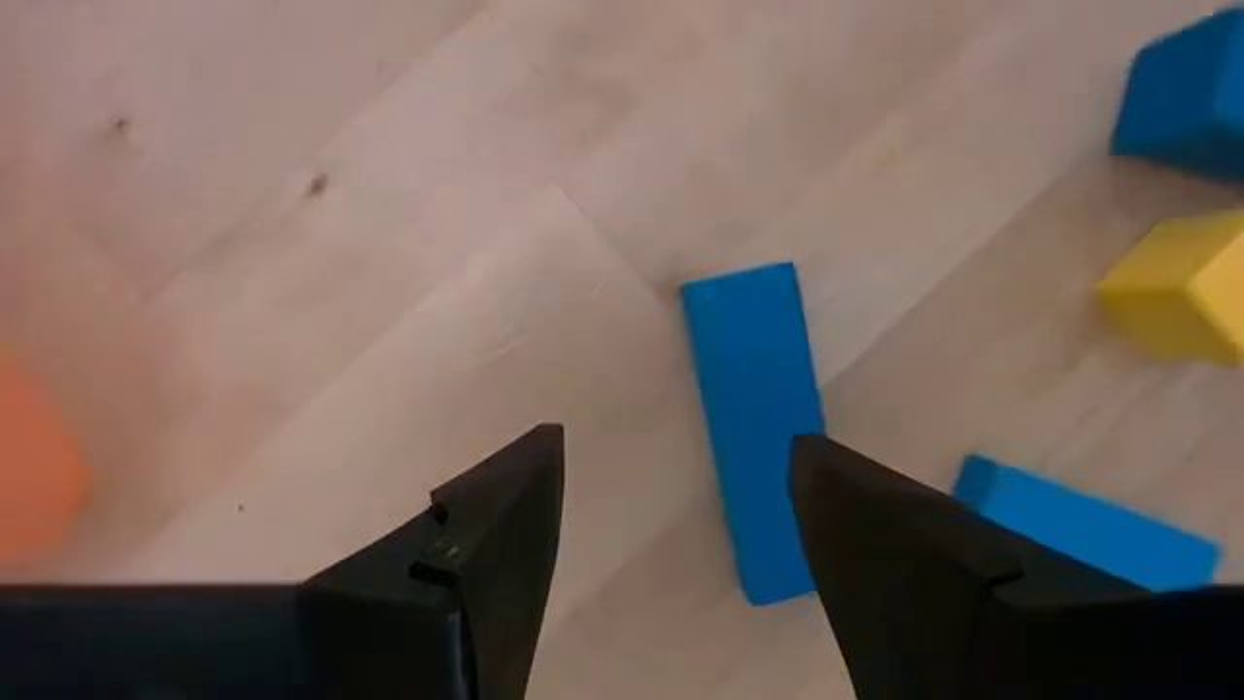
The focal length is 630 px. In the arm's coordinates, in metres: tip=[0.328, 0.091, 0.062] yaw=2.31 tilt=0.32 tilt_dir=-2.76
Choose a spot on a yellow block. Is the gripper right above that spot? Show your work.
Yellow block: pixel (1173, 288)
Going straight down, the gripper lands at: (638, 414)
Offset right in the picture ~ 0.136 m
Offset up in the picture ~ 0.033 m
Picture right, in the arm's axes = (cos(yaw), sin(yaw)) = (cos(2.31), sin(2.31)) = (-0.674, 0.739)
Picture up, in the arm's axes = (-sin(yaw), cos(yaw)) = (-0.739, -0.674)
Move = offset right * picture right + offset up * picture up = 0.136 * (-0.674, 0.739) + 0.033 * (-0.739, -0.674) = (-0.116, 0.078) m
Goal = tip + move = (0.328, 0.091) + (-0.116, 0.078) = (0.212, 0.169) m
Distance to move = sqrt((-0.116)**2 + 0.078**2) = 0.140 m
Lined up (within 0.02 m)? 0.140 >= 0.02, so no
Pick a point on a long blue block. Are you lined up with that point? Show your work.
Long blue block: pixel (1180, 115)
Going straight down, the gripper lands at: (638, 414)
Offset right in the picture ~ 0.139 m
Offset up in the picture ~ 0.078 m
Picture right, in the arm's axes = (cos(yaw), sin(yaw)) = (cos(2.31), sin(2.31)) = (-0.674, 0.739)
Picture up, in the arm's axes = (-sin(yaw), cos(yaw)) = (-0.739, -0.674)
Move = offset right * picture right + offset up * picture up = 0.139 * (-0.674, 0.739) + 0.078 * (-0.739, -0.674) = (-0.151, 0.050) m
Goal = tip + move = (0.328, 0.091) + (-0.151, 0.050) = (0.177, 0.141) m
Distance to move = sqrt((-0.151)**2 + 0.050**2) = 0.159 m
Lined up (within 0.02 m)? 0.159 >= 0.02, so no
